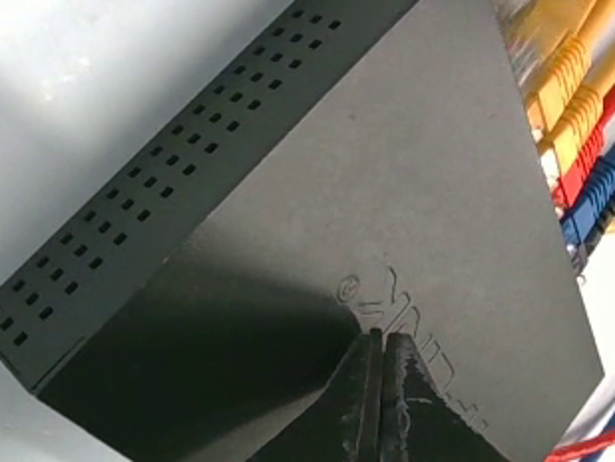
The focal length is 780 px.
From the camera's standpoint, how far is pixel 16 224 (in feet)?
0.413

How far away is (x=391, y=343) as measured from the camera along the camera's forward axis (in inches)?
5.56

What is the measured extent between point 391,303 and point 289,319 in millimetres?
26

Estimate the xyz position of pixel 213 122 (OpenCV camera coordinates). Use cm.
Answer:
(-1.5, -1.8, 13.2)

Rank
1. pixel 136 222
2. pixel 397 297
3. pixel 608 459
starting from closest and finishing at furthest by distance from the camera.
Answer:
1. pixel 136 222
2. pixel 397 297
3. pixel 608 459

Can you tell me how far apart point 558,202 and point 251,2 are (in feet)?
0.343

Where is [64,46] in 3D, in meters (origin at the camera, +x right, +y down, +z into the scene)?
(-0.036, -0.027, 0.121)

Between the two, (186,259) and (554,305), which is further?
(554,305)

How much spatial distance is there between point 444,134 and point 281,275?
0.042 meters

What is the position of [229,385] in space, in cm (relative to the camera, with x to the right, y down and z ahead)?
(-1.3, 2.6, 13.2)

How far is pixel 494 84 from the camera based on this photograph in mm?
150

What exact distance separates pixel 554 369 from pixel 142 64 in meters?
0.143

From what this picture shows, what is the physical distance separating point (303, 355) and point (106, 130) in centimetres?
5.1

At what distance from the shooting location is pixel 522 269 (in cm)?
18.2

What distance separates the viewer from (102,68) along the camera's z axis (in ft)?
0.414

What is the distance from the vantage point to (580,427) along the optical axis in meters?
0.312

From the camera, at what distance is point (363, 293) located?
14.6 centimetres

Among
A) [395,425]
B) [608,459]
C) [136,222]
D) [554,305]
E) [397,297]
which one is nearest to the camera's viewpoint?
[395,425]

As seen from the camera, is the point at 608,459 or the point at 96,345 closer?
the point at 96,345

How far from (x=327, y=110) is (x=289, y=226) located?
0.77 inches

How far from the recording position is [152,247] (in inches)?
4.64

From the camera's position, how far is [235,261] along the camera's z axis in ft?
0.404

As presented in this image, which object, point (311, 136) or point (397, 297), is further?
point (397, 297)
